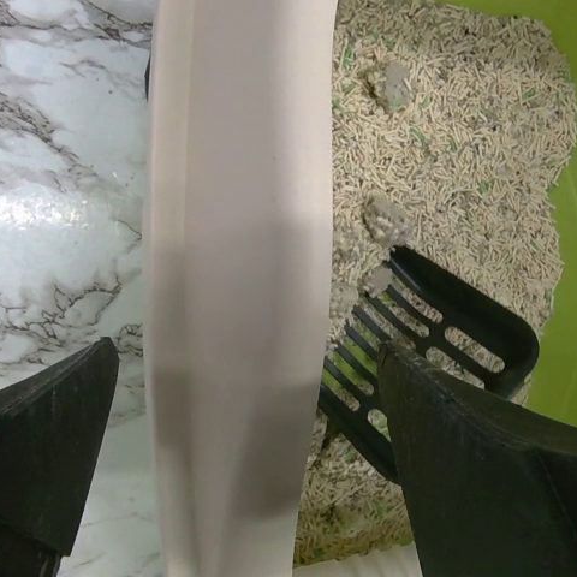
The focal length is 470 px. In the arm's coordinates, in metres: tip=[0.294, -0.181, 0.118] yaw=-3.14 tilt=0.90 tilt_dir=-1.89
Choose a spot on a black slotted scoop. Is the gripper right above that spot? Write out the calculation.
Black slotted scoop: at (467, 309)
Spot straight below the gripper: (245, 353)
Gap right in the image: about 0.138 m
Gap up in the image: about 0.007 m
Image right, in the arm's axes = (cos(yaw), sin(yaw)) = (cos(-3.14), sin(-3.14)) = (-1.000, -0.002)
Image up, in the arm's axes = (-sin(yaw), cos(yaw)) = (0.002, -1.000)
Move = gap right * image right + gap up * image up = 0.138 * (-1.000, -0.002) + 0.007 * (0.002, -1.000) = (-0.138, -0.007) m
New position = tip + move = (0.294, -0.181) + (-0.138, -0.007) = (0.156, -0.188) m
Distance to move = sqrt((-0.138)^2 + (-0.007)^2) = 0.138 m
Lined up (within 0.02 m)? 0.138 >= 0.02, so no
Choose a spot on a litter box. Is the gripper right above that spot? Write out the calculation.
Litter box: at (239, 201)
Spot straight below the gripper: (245, 353)
Gap right in the image: about -0.008 m
Gap up in the image: about 0.045 m
Image right, in the arm's axes = (cos(yaw), sin(yaw)) = (cos(-3.14), sin(-3.14)) = (-1.000, -0.002)
Image up, in the arm's axes = (-sin(yaw), cos(yaw)) = (0.002, -1.000)
Move = gap right * image right + gap up * image up = -0.008 * (-1.000, -0.002) + 0.045 * (0.002, -1.000) = (0.008, -0.045) m
New position = tip + move = (0.294, -0.181) + (0.008, -0.045) = (0.302, -0.226) m
Distance to move = sqrt(0.008^2 + (-0.045)^2) = 0.046 m
Lined up (within 0.02 m)? 0.046 >= 0.02, so no
